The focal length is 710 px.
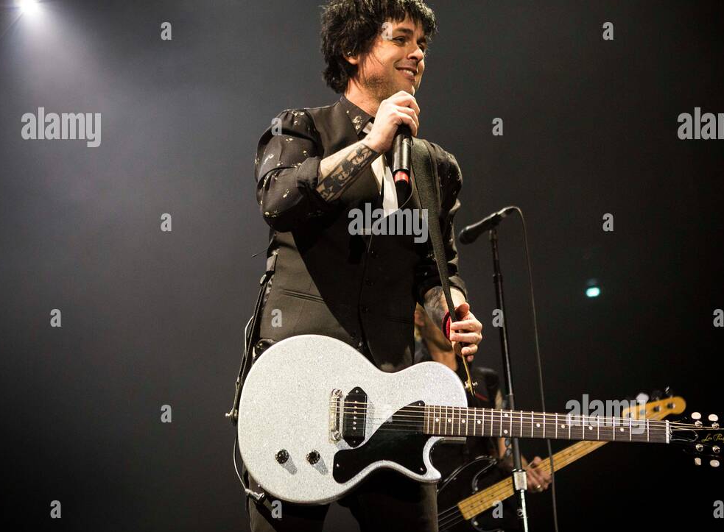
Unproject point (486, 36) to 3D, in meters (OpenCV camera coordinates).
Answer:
(0.73, -1.35, 4.12)

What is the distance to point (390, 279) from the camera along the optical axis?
2282 mm

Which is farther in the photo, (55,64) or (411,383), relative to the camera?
(55,64)

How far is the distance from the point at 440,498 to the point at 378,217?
2220 millimetres

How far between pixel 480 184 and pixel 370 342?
230 cm

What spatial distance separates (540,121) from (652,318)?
4.38 feet

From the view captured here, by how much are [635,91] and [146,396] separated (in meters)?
3.35

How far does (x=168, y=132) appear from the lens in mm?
4267

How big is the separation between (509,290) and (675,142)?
50.7 inches

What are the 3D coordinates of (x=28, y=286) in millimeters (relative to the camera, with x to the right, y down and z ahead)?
(-1947, 120, 4202)

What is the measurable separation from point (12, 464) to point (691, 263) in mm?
4016

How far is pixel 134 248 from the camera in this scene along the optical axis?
4.22m

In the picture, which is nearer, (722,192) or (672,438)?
(672,438)

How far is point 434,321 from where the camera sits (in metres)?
2.34

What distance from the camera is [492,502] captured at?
3.90 m

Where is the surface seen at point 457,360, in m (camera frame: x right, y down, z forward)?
(0.51, 0.51, 3.78)

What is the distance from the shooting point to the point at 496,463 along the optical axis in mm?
3918

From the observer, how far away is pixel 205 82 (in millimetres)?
4236

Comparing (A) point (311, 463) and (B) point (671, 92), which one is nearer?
(A) point (311, 463)

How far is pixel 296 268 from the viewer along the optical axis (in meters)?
2.19

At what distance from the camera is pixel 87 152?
423cm
